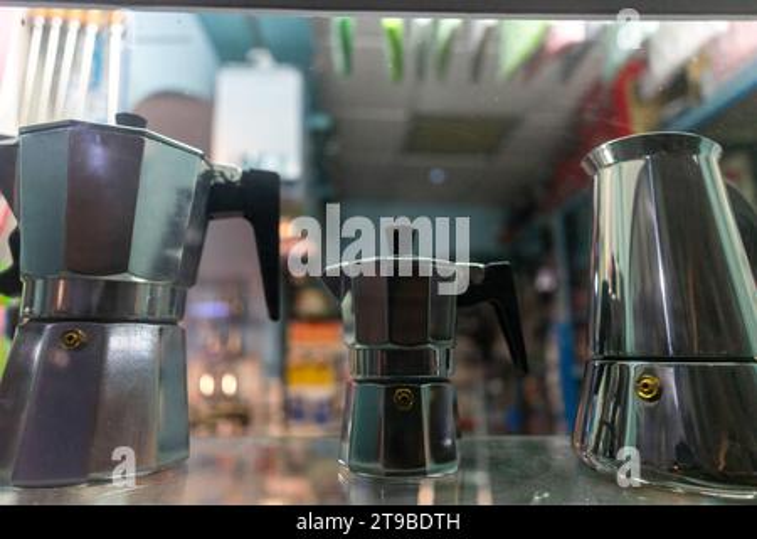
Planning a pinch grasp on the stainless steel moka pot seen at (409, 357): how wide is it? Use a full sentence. From the image, the width of the stainless steel moka pot seen at (409, 357) is estimated at 12.5 cm.
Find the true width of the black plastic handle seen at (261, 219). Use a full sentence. The real-world width of the black plastic handle seen at (261, 219) is close to 4.5 cm.
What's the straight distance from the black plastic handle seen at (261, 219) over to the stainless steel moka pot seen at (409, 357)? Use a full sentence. The segment joining the black plastic handle seen at (261, 219) and the stainless steel moka pot seen at (409, 357) has a length of 13.3 cm.
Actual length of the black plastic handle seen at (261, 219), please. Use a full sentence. Measured along its longest side, the black plastic handle seen at (261, 219) is about 9.5 cm.
